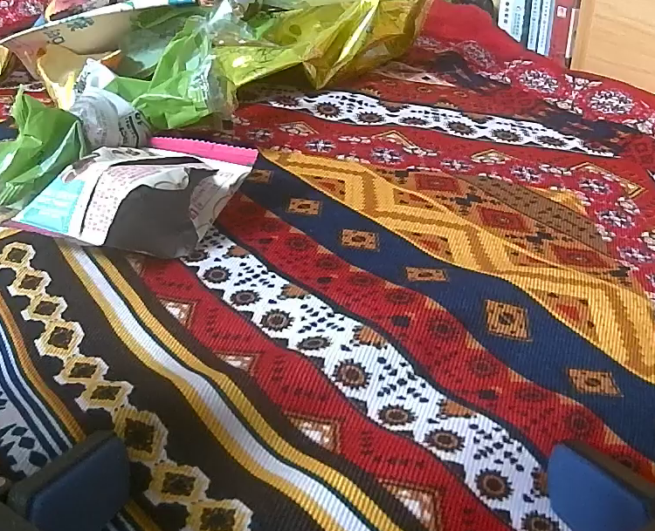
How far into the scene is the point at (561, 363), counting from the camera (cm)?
about 17.1 centimetres
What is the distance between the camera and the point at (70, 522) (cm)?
about 9.6 centimetres
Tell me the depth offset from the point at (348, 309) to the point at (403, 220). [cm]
about 4.6 centimetres
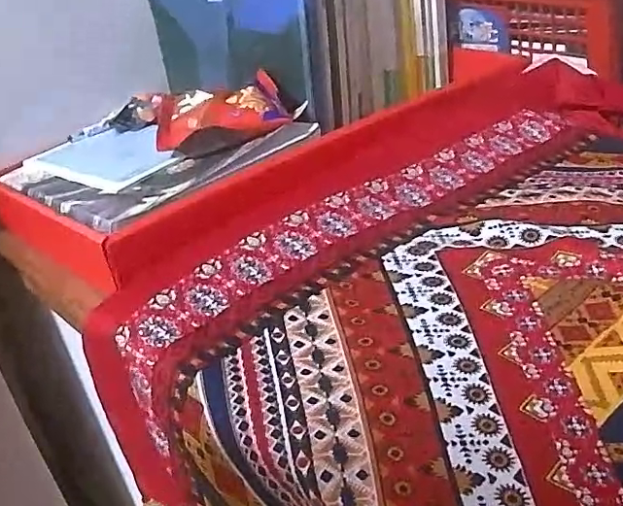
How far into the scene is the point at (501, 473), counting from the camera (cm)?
about 30.4 centimetres
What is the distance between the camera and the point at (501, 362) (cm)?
about 37.3 centimetres
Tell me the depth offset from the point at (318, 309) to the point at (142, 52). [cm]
about 30.4 centimetres
